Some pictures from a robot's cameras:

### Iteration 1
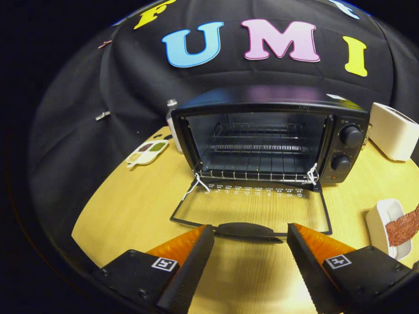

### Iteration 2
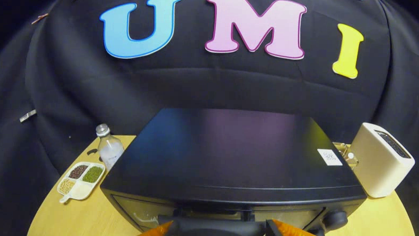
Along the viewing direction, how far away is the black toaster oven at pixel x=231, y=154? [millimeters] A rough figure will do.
Its depth is about 201 mm.

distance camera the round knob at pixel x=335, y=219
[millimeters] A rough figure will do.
Roughly 130 mm.

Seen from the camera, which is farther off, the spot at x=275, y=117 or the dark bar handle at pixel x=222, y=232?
The more distant is the spot at x=275, y=117.

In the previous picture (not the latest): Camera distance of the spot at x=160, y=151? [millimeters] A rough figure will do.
Roughly 541 mm.

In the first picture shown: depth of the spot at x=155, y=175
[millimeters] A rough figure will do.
It's 448 mm away.

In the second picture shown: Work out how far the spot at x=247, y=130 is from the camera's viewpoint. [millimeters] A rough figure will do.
255 mm from the camera.

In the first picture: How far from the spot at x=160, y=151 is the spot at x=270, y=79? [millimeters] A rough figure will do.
579 mm or so.

